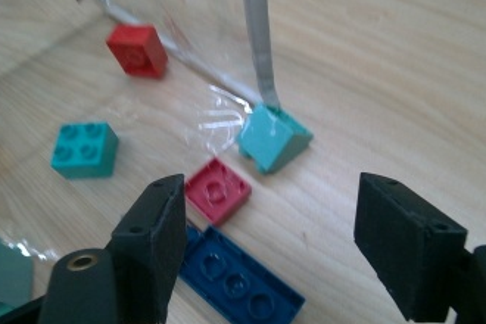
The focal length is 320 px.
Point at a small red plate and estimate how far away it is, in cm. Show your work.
Pixel: (218, 190)
Edge pixels: (197, 172), (236, 211)
Apparent size = √((236 − 197)² + (211 − 172)²) = 55 px
Real size ≈ 3.3 cm
Distance from the camera = focal length × real size ÷ apparent size = 320 × 3.3 ÷ 55 = 19.2 cm
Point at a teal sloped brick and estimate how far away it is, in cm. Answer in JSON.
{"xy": [274, 136], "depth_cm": 18.8}
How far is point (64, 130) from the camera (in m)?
0.202
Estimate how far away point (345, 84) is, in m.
0.235
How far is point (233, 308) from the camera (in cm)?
16.3
